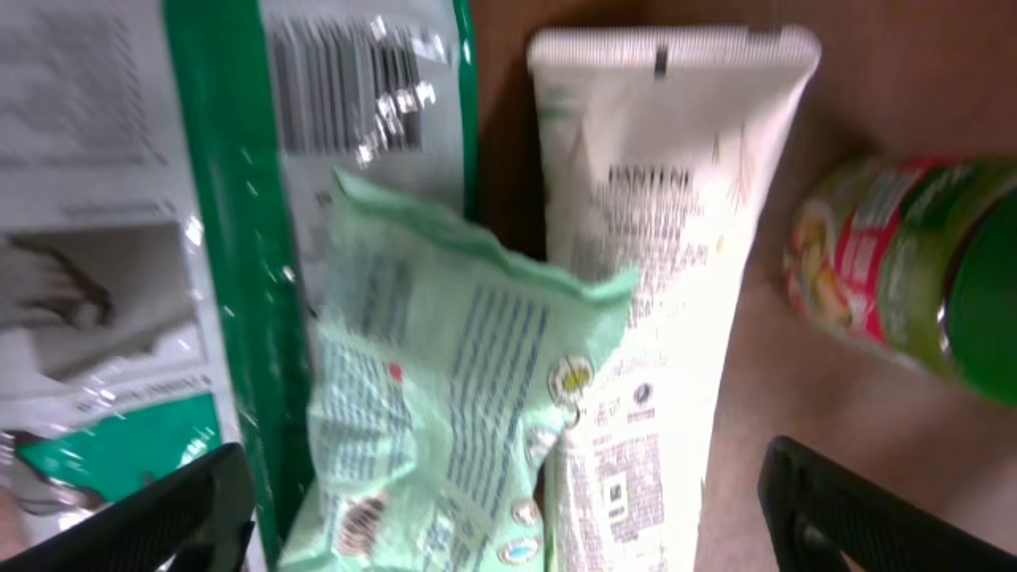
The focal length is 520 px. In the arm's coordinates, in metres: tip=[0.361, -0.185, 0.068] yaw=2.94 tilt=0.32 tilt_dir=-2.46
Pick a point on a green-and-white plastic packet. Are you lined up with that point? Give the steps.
Green-and-white plastic packet: at (467, 331)
Where the gripper would land: (480, 402)
Offset right in the picture: about -0.002 m
Offset up in the picture: about 0.017 m
Picture right, in the arm's axes = (cos(yaw), sin(yaw)) = (cos(2.94), sin(2.94)) = (-0.980, 0.200)
Picture up, in the arm's axes = (-sin(yaw), cos(yaw)) = (-0.200, -0.980)
Move = offset right * picture right + offset up * picture up = -0.002 * (-0.980, 0.200) + 0.017 * (-0.200, -0.980) = (-0.001, -0.017) m
New position = tip + move = (0.361, -0.185) + (-0.001, -0.017) = (0.360, -0.202) m
Distance to move = sqrt((-0.001)^2 + (-0.017)^2) = 0.017 m
Lined up (within 0.02 m)? 0.017 < 0.02, so yes
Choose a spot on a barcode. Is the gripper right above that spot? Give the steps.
Barcode: at (344, 64)
Where the gripper would land: (480, 402)
Offset right in the picture: about -0.031 m
Offset up in the picture: about 0.080 m
Picture right, in the arm's axes = (cos(yaw), sin(yaw)) = (cos(2.94), sin(2.94)) = (-0.980, 0.200)
Picture up, in the arm's axes = (-sin(yaw), cos(yaw)) = (-0.200, -0.980)
Move = offset right * picture right + offset up * picture up = -0.031 * (-0.980, 0.200) + 0.080 * (-0.200, -0.980) = (0.014, -0.085) m
New position = tip + move = (0.361, -0.185) + (0.014, -0.085) = (0.375, -0.270) m
Distance to move = sqrt(0.014^2 + (-0.085)^2) = 0.086 m
Lined up (within 0.02 m)? 0.086 >= 0.02, so no
